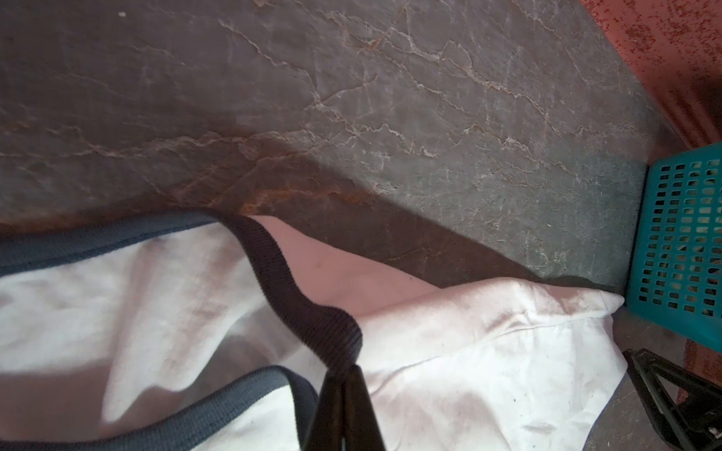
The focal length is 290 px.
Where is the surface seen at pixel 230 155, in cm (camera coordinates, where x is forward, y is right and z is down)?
(13.8, -6.5, -3.3)

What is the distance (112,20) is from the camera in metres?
0.110

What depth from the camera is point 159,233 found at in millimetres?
118

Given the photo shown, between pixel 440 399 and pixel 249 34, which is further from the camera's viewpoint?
pixel 440 399

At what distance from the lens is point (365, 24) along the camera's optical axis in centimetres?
17.3

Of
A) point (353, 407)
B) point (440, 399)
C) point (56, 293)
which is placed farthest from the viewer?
point (440, 399)

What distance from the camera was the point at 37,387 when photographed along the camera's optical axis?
0.335 ft

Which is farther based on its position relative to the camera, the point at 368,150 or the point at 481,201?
the point at 481,201

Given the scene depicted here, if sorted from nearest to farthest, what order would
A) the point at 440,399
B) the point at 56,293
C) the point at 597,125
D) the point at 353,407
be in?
the point at 353,407
the point at 56,293
the point at 440,399
the point at 597,125

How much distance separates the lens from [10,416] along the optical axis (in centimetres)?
9.9

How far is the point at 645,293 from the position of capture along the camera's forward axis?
0.384 m

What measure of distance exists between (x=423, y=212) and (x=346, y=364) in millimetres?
139

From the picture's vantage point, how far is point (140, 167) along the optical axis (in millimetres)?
119

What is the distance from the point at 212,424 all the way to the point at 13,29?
164 mm

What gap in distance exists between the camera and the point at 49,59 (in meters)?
0.101

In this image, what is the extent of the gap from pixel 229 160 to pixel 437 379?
0.200 m

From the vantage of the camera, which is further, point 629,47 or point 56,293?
point 629,47

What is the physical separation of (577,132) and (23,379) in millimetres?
434

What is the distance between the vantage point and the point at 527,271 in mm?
284

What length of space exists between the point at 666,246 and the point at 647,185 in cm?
8.1

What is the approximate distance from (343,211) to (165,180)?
92mm

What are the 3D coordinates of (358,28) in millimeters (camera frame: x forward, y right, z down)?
(171, -2, -111)

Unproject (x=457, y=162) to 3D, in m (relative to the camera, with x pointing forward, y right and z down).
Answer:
(0.224, 0.072, -0.045)
